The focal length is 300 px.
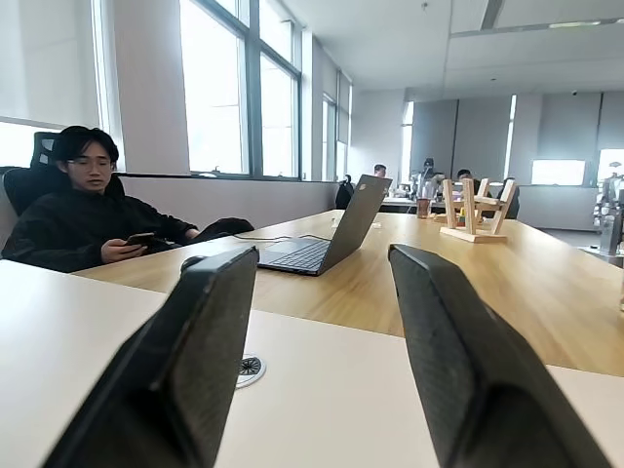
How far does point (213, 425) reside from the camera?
7.0cm

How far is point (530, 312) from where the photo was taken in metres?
0.453

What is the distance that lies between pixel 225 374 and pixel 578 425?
0.071 metres

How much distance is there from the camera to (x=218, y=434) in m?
0.073

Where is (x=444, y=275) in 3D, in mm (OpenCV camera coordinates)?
(30, 7, 70)

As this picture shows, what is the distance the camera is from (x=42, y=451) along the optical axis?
21.3cm

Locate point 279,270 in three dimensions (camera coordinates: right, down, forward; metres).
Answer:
(-0.082, 0.055, 0.650)

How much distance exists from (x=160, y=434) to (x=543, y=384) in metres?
0.071

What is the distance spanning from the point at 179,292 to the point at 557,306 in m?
0.591

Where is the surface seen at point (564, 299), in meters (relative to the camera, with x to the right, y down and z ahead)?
(0.419, 0.092, 0.501)

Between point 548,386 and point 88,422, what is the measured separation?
0.077m

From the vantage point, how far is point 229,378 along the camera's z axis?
0.257 feet

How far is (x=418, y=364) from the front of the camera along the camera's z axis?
0.078m

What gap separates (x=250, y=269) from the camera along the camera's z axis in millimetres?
95

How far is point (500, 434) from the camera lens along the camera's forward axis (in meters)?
0.055

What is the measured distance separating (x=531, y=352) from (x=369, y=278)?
56.6 cm

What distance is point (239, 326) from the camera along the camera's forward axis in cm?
8.5
